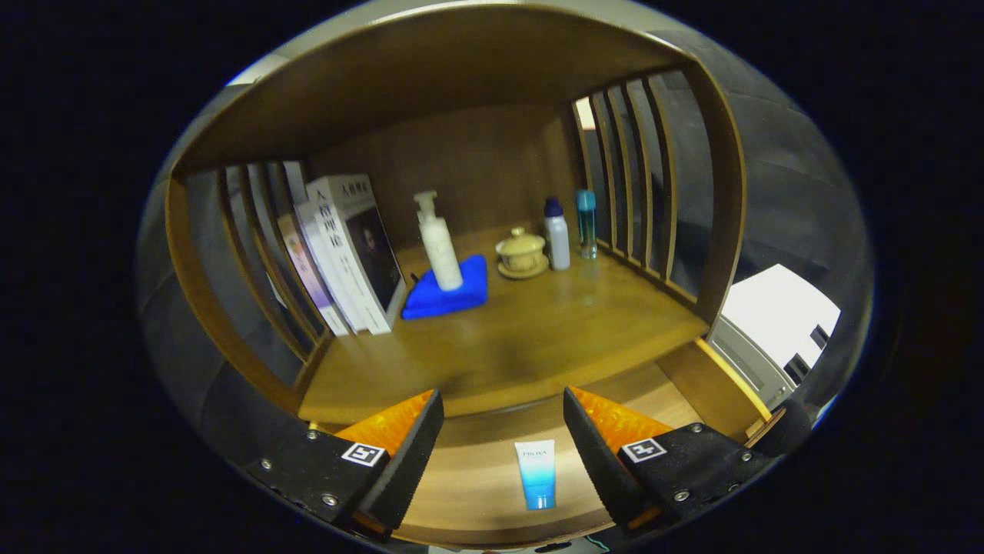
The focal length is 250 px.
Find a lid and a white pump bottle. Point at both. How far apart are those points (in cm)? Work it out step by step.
Lid: pixel (521, 243), depth ≈ 40.1 cm
White pump bottle: pixel (438, 243), depth ≈ 36.9 cm
Offset in the image plane ≈ 12.8 cm
Depth offset = 40.1 − 36.9 = 3.2 cm
Straight-line distance = √(offset in the image plane² + depth offset²) = √(12.8² + 3.2²) = 13.2 cm
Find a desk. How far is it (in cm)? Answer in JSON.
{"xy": [523, 346], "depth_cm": 28.4}
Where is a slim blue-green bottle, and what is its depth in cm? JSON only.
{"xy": [588, 223], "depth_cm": 41.9}
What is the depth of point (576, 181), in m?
0.45
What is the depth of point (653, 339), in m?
0.24
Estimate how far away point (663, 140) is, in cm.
20.5
